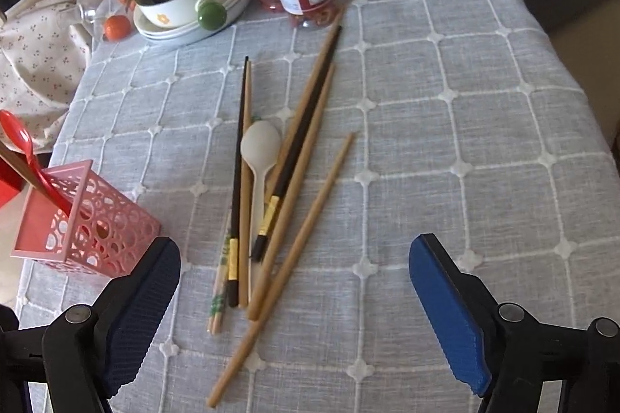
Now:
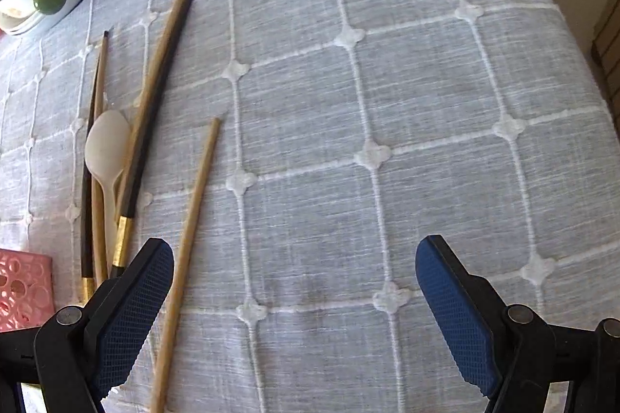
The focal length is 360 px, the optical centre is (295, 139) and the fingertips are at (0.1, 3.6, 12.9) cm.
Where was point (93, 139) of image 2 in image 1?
[251, 136]
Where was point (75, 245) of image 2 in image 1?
[199, 215]
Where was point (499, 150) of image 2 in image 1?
[541, 172]
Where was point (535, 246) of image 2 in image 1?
[564, 233]
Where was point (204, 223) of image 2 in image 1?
[332, 204]
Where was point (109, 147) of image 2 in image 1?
[265, 144]
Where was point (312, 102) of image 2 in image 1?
[421, 132]
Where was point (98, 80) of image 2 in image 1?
[247, 92]
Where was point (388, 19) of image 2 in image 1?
[474, 87]
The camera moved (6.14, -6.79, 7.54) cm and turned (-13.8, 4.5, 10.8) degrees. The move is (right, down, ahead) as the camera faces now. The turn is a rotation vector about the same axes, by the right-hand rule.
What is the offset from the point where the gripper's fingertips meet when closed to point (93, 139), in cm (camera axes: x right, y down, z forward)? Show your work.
Same point in image 1: (251, 136)
Lens distortion: too large to triangulate
Depth by eye ≈ 22.1 cm
Right of the camera ≈ -14.0 cm
Down from the camera ≈ 0.0 cm
From the fingertips = (right, down, depth) − fingertips = (-14.0, 0.0, 22.1) − (0.1, 3.6, 12.9) = (-14.1, -3.6, 9.2) cm
If I closed now, would that point be between the fingertips? no
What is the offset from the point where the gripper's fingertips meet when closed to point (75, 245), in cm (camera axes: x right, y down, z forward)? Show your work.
Same point in image 1: (199, 215)
Lens distortion: too large to triangulate
Depth by eye ≈ 22.2 cm
Right of the camera ≈ -16.4 cm
Down from the camera ≈ 7.9 cm
From the fingertips = (right, down, depth) − fingertips = (-16.4, 7.9, 22.2) − (0.1, 3.6, 12.9) = (-16.5, 4.3, 9.3) cm
If I closed now, would that point be between the fingertips? no
